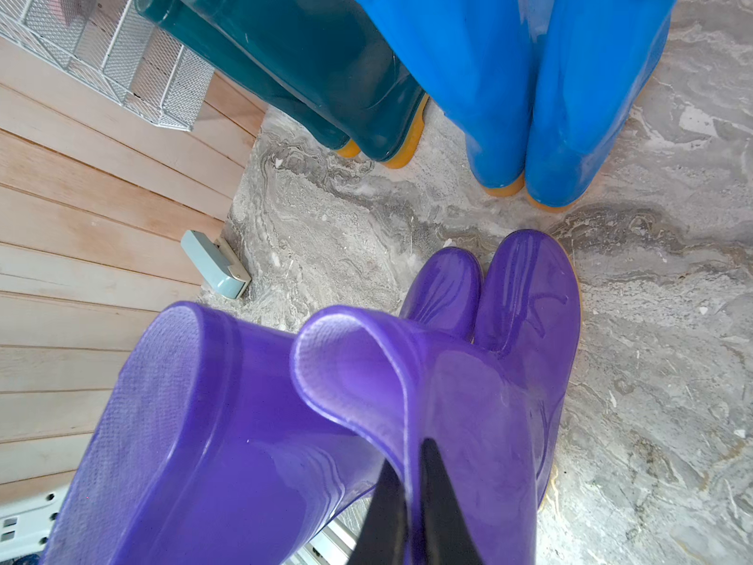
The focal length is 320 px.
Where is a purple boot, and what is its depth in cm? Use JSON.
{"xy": [214, 475], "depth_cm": 12.8}
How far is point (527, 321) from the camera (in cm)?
27.8
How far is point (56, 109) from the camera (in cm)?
44.8
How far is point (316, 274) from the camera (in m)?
0.472
